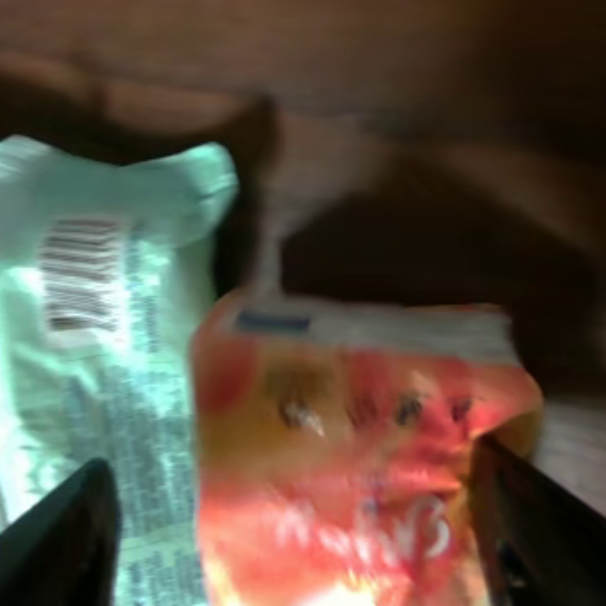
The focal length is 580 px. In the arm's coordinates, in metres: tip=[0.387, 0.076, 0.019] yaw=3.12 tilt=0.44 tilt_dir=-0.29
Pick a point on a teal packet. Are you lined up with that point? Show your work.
Teal packet: pixel (59, 240)
Spot straight below the gripper: (278, 499)
Gap right in the picture ~ -0.044 m
Gap up in the picture ~ 0.039 m
Picture right, in the arm's axes = (cos(yaw), sin(yaw)) = (cos(3.12), sin(3.12)) = (-1.000, 0.022)
Picture up, in the arm's axes = (-sin(yaw), cos(yaw)) = (-0.022, -1.000)
Move = gap right * picture right + gap up * picture up = -0.044 * (-1.000, 0.022) + 0.039 * (-0.022, -1.000) = (0.043, -0.040) m
Goal = tip + move = (0.387, 0.076) + (0.043, -0.040) = (0.430, 0.036) m
Distance to move = sqrt(0.043**2 + (-0.040)**2) = 0.059 m
Lined up (within 0.02 m)? 0.059 >= 0.02, so no
